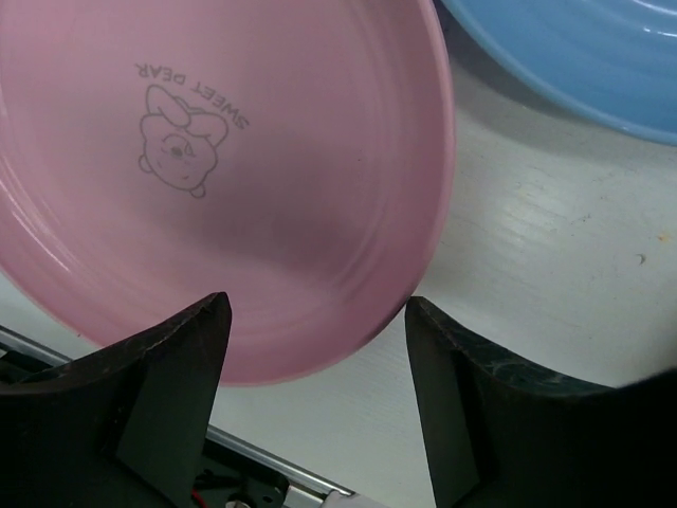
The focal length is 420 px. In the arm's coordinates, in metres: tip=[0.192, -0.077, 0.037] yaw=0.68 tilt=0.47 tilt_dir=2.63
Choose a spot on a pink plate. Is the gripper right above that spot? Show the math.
Pink plate: pixel (250, 148)
Where the gripper would land: (324, 283)
Offset right in the picture: about -0.027 m
Offset up in the picture: about 0.051 m
Picture right, in the arm's axes = (cos(yaw), sin(yaw)) = (cos(0.68), sin(0.68)) = (0.778, 0.629)
Picture up, in the arm's axes = (-sin(yaw), cos(yaw)) = (-0.629, 0.778)
Move = offset right * picture right + offset up * picture up = -0.027 * (0.778, 0.629) + 0.051 * (-0.629, 0.778) = (-0.053, 0.023) m
New position = tip + move = (0.192, -0.077) + (-0.053, 0.023) = (0.139, -0.054) m
Distance to move = sqrt((-0.053)^2 + 0.023^2) = 0.058 m
Lined up (within 0.02 m)? 0.058 >= 0.02, so no
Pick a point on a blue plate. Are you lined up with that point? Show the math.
Blue plate: pixel (600, 57)
Where the gripper would land: (324, 283)
Offset right in the picture: about 0.075 m
Offset up in the picture: about 0.081 m
Picture right, in the arm's axes = (cos(yaw), sin(yaw)) = (cos(0.68), sin(0.68)) = (0.778, 0.629)
Picture up, in the arm's axes = (-sin(yaw), cos(yaw)) = (-0.629, 0.778)
Move = offset right * picture right + offset up * picture up = 0.075 * (0.778, 0.629) + 0.081 * (-0.629, 0.778) = (0.007, 0.110) m
New position = tip + move = (0.192, -0.077) + (0.007, 0.110) = (0.199, 0.033) m
Distance to move = sqrt(0.007^2 + 0.110^2) = 0.110 m
Lined up (within 0.02 m)? 0.110 >= 0.02, so no
